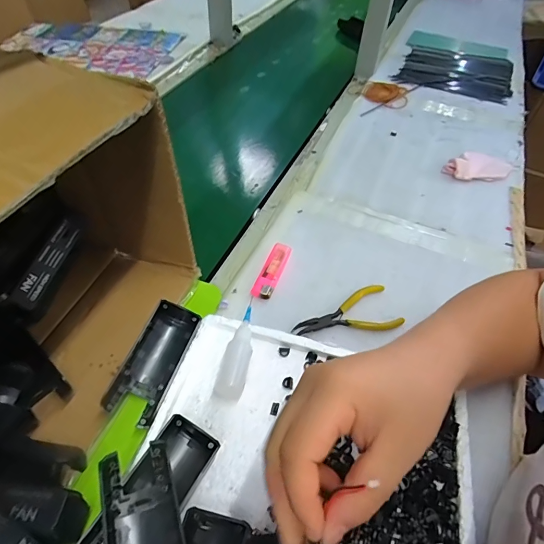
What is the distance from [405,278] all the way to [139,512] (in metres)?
0.353

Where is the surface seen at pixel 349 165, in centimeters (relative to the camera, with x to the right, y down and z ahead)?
(11.6, -15.9, 57.5)

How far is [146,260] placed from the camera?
1.424 ft

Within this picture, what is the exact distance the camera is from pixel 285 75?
46.86 inches

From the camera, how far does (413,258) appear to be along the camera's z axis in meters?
0.472

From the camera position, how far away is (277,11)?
1088 mm

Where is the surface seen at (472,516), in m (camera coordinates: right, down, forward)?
(0.148, 0.180, 0.282)

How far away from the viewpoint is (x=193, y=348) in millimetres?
358

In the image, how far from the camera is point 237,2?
1.106m

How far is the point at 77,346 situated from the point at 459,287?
427mm

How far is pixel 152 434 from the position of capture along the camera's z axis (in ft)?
1.015

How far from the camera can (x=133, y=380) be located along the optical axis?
34.1 centimetres

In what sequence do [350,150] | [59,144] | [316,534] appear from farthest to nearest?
[350,150] → [59,144] → [316,534]

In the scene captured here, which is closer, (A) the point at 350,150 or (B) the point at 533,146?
(A) the point at 350,150

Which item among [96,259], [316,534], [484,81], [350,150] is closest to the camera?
[316,534]

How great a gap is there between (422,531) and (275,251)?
295 millimetres

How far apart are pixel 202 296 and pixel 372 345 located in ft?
0.619

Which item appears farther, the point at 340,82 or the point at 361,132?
the point at 340,82

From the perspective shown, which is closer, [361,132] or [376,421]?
[376,421]

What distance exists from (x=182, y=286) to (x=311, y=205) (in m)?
0.216

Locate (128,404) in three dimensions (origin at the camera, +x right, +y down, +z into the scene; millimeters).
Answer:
(-126, 117, 336)

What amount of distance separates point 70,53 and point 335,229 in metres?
0.702

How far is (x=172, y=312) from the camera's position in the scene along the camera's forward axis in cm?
38.0
